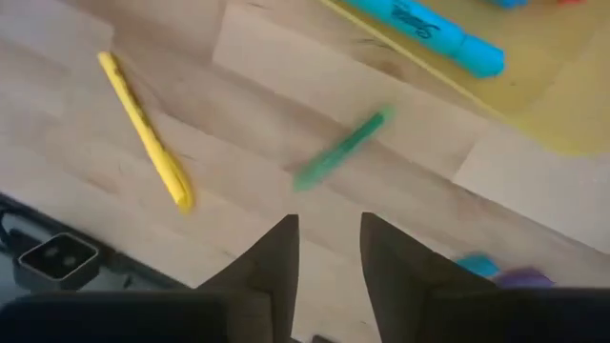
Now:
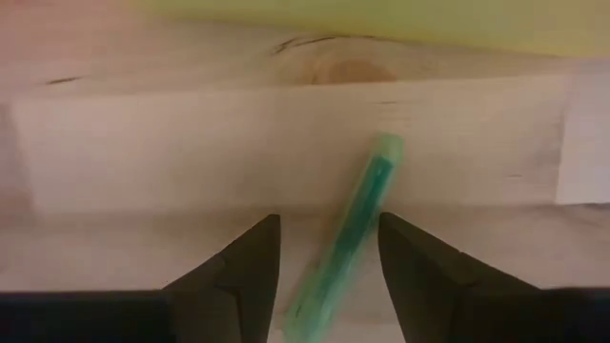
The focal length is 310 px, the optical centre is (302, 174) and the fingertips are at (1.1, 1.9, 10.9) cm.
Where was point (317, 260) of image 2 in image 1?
[326, 148]
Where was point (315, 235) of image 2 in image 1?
[331, 137]
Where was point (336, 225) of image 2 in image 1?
[344, 136]
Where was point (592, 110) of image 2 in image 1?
[489, 146]
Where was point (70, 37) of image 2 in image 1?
out of view
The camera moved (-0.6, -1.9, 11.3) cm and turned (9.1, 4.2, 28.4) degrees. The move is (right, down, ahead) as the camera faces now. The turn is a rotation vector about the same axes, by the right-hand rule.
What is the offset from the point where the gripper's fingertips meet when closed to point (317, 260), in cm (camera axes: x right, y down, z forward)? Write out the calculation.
Match in image 1: (326, 148)
Lens distortion: small
Without the rotation = (326, 148) rotated by (-9.1, -4.2, -28.4) degrees = (301, 193)
Disparity in y = 193 - 260 = -67 px
Pixels from centre = 193 - 174 = 19 px
Depth = (focal length * move down - pixels from centre * move ahead) / disparity = (310 * (-1.9) - 19 * 11.3) / (-67) = (-589 - 214.7) / (-67) = -803.7 / (-67) = 12.0 cm
Right of the camera = (x - centre x) * depth / focal length = (317 - 302) * 12.0 / 310 = 0.6 cm
Down from the camera = (y - centre y) * depth / focal length = (260 - 174) * 12.0 / 310 = 3.3 cm
From the fingertips = (right, down, depth) - fingertips = (0.6, 3.3, 12.0) - (1.1, 1.9, 10.9) = (-0.5, 1.4, 1.1) cm
Between the fingers? maybe
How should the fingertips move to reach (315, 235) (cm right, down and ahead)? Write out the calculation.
Match in image 1: (331, 137)
Lens distortion: small
Without the rotation = (331, 137) rotated by (-9.1, -4.2, -28.4) degrees = (300, 181)
Disparity in y = 181 - 235 = -54 px
Pixels from centre = 181 - 174 = 7 px
Depth = (focal length * move down - pixels from centre * move ahead) / disparity = (310 * (-1.9) - 7 * 11.3) / (-54) = (-589 - 79.1) / (-54) = -668.1 / (-54) = 12.4 cm
Right of the camera = (x - centre x) * depth / focal length = (315 - 302) * 12.4 / 310 = 0.5 cm
Down from the camera = (y - centre y) * depth / focal length = (235 - 174) * 12.4 / 310 = 2.4 cm
From the fingertips = (right, down, depth) - fingertips = (0.5, 2.4, 12.4) - (1.1, 1.9, 10.9) = (-0.6, 0.5, 1.5) cm
Between the fingers? maybe
